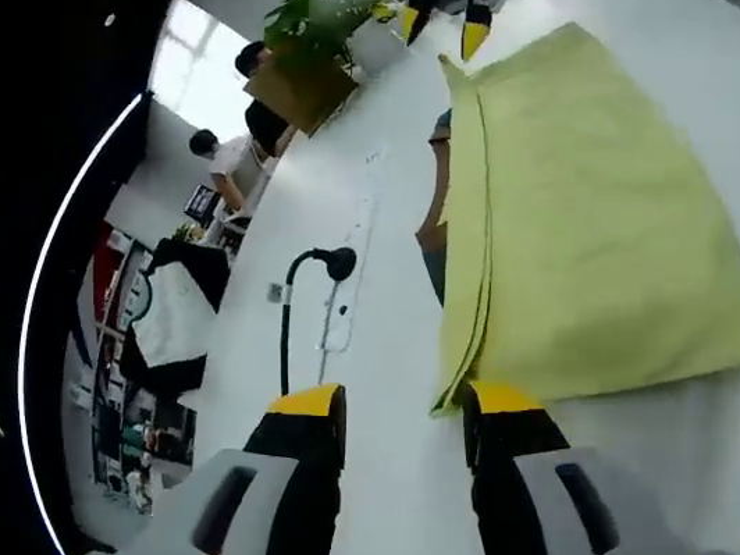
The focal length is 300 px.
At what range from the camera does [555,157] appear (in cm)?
15.9

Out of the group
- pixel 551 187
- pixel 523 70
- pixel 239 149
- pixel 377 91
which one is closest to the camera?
pixel 551 187

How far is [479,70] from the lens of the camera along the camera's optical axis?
26.6cm

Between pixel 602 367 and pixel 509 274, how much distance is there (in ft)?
0.259

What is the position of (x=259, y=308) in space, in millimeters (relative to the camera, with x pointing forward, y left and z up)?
(473, 189, -54)

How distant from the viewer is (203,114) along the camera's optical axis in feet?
9.604

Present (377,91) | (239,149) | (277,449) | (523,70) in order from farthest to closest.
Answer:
(239,149) > (377,91) > (523,70) > (277,449)

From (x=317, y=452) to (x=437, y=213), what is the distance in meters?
0.206

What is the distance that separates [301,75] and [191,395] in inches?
35.66

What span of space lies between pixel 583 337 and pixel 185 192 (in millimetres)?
5426

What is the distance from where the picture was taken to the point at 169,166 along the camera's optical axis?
3.973 metres

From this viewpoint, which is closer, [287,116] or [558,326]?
[558,326]

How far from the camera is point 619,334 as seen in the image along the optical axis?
93mm

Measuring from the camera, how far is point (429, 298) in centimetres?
20.9

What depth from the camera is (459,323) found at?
0.169 meters

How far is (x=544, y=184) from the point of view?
0.525ft

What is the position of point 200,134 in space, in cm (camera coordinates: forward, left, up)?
(173.0, 130.5, 101.9)

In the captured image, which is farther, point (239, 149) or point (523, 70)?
point (239, 149)

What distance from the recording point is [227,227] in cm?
236.8

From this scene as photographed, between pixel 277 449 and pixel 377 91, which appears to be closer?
pixel 277 449

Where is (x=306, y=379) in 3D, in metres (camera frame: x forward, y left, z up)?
(0.287, 0.067, -0.105)

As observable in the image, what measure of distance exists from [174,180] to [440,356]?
216.02 inches

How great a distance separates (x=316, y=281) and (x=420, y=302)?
16.8 centimetres
